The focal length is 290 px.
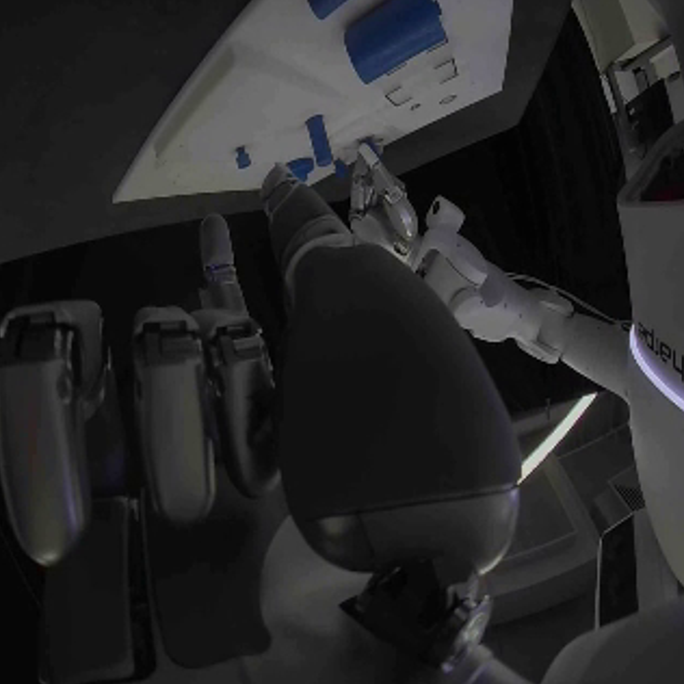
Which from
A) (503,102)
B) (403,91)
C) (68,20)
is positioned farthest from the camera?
(503,102)

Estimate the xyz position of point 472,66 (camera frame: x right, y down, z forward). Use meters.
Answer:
(0.147, -0.216, 0.231)

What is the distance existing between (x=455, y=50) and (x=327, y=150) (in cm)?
14.1

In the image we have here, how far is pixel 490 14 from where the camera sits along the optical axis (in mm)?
152

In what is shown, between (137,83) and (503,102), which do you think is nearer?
(137,83)

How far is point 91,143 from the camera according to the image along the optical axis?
0.140 m

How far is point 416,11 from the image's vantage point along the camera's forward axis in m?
0.116

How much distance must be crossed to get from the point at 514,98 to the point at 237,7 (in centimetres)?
49.1

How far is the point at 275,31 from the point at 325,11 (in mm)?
35

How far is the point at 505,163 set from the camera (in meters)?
1.065

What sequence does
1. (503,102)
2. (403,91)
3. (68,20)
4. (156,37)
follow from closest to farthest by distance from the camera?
(68,20), (156,37), (403,91), (503,102)

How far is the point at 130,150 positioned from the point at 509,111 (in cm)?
63.0

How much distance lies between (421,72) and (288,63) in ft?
0.364

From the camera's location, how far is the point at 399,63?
5.61 inches

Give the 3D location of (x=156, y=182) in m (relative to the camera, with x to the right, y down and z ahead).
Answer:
(-0.189, -0.128, 0.239)

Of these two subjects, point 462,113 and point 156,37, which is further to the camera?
point 462,113

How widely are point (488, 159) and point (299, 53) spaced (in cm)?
122.2

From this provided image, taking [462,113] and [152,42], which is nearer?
[152,42]

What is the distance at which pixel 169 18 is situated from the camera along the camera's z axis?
89 millimetres

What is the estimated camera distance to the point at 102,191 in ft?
0.677

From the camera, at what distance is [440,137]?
521 mm

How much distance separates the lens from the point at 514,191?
3.607ft

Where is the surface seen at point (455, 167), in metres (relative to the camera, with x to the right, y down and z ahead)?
(0.505, -0.567, 1.109)
